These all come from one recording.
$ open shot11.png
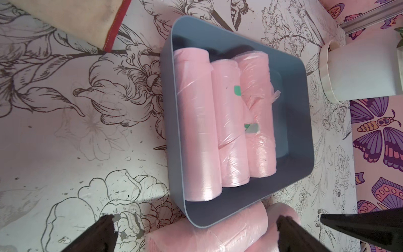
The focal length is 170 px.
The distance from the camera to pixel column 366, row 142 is 59.9 cm.
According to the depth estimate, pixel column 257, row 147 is 19.8 cm from the camera.
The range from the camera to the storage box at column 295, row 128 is 32.0 cm.
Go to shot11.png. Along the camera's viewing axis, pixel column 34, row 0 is 11.9 cm out.
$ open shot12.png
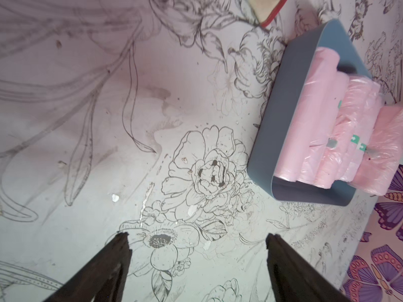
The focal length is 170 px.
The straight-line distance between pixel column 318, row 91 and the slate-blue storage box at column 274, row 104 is 4.2 cm.
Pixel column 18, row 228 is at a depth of 11.2 cm.
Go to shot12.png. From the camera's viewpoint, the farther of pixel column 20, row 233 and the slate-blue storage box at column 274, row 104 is the slate-blue storage box at column 274, row 104.
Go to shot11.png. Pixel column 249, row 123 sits 19.6 cm from the camera.
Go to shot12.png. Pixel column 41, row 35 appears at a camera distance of 9.6 cm.
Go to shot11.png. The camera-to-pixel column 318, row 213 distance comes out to 38.9 cm.
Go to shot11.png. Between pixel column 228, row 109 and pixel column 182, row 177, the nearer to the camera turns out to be pixel column 182, row 177.
